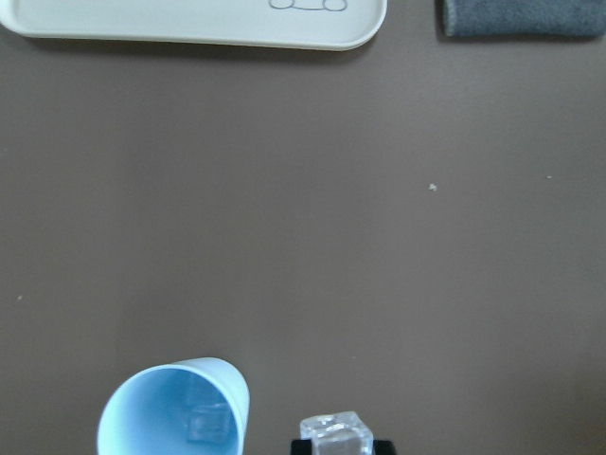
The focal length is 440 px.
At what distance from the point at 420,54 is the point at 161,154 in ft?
0.691

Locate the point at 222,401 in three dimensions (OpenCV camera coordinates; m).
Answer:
(-0.056, 0.121, 0.302)

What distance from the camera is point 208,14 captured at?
1.117 feet

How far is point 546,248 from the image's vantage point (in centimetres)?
31.1

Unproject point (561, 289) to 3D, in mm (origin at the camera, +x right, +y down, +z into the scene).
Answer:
(181, 45, 308)

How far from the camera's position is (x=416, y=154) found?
12.72 inches

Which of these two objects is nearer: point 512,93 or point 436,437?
point 436,437

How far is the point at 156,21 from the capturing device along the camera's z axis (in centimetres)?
34.2

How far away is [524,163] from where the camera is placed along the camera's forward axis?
0.319 metres

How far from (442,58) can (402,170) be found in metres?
0.092

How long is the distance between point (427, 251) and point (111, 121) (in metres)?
0.258

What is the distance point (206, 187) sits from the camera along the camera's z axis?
327 millimetres

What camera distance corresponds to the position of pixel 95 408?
1.023 ft

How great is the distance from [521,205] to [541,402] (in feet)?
0.450

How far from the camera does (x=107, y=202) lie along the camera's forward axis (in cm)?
32.9

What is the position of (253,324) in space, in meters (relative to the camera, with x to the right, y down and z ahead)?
(-0.036, 0.071, 0.314)

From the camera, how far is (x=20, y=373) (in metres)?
0.317

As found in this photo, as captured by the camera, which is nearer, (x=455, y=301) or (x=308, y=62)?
(x=455, y=301)

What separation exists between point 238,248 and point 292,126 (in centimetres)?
10.0
